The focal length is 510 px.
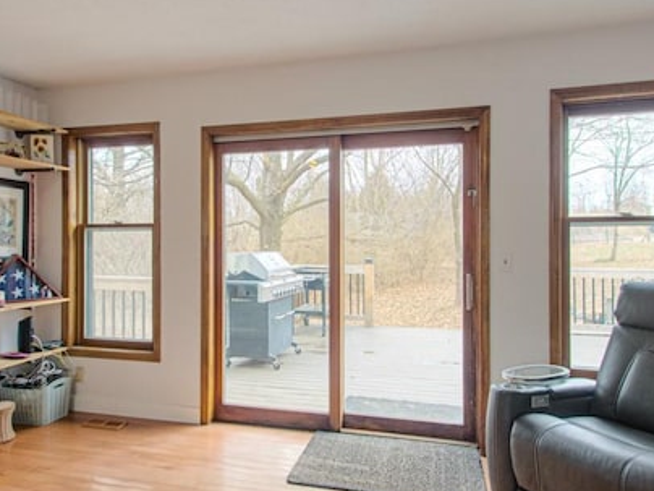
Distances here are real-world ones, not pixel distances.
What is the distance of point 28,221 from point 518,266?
12.4 feet

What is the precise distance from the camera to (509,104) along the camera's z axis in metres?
3.32

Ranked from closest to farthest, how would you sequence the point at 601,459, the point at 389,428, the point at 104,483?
the point at 601,459 < the point at 104,483 < the point at 389,428

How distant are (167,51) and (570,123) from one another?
270cm

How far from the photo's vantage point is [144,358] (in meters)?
3.96

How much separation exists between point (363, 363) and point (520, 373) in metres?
1.24

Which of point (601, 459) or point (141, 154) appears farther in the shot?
point (141, 154)

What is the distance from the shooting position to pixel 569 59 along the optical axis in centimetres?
323

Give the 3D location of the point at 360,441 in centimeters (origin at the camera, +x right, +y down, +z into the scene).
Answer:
(22, 134, 348)

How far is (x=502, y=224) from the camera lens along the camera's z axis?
10.9ft

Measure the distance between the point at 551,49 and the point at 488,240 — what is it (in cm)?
126

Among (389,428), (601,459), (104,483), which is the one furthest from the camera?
(389,428)

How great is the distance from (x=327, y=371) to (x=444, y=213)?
4.71ft

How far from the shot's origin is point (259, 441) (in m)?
3.53

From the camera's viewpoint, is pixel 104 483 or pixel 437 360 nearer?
pixel 104 483

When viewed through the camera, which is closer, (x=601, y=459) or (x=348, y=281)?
(x=601, y=459)

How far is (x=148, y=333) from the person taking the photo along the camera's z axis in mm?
4061

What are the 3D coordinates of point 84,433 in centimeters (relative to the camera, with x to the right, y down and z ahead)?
(-177, 137, 364)

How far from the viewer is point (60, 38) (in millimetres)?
3153

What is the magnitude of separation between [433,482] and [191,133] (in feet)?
9.56

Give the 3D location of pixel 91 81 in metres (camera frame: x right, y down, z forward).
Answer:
(-1.90, -1.32, 4.03)

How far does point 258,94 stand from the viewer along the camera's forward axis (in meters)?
3.75

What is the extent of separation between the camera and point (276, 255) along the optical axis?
3881mm
